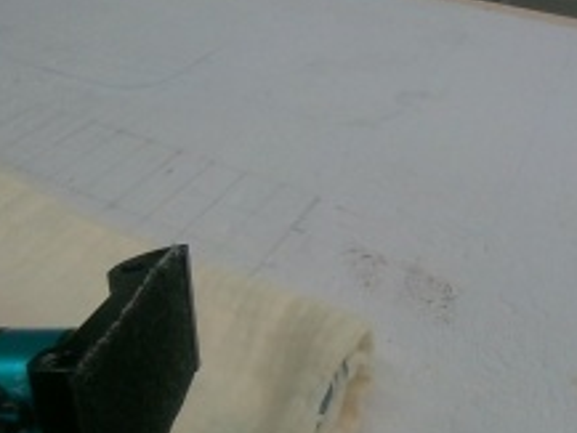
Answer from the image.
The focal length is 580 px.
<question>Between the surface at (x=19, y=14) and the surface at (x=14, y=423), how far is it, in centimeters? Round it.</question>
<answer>43 centimeters</answer>
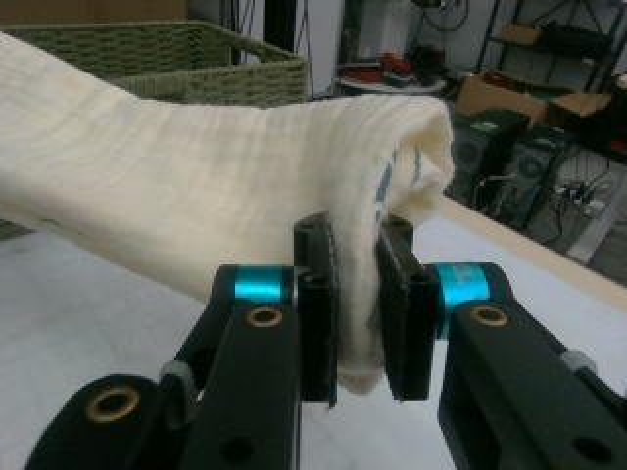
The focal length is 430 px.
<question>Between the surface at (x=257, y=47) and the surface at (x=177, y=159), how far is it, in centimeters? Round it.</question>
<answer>42 centimeters</answer>
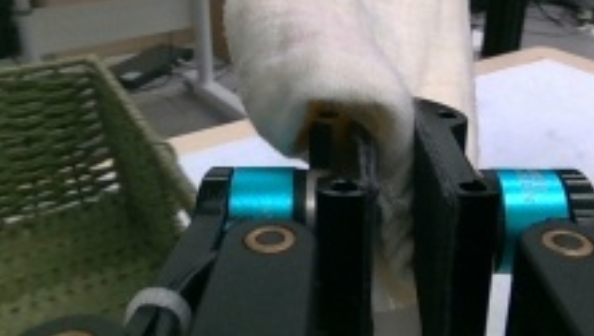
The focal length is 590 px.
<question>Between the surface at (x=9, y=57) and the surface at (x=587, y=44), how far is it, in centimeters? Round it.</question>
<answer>283 centimeters</answer>
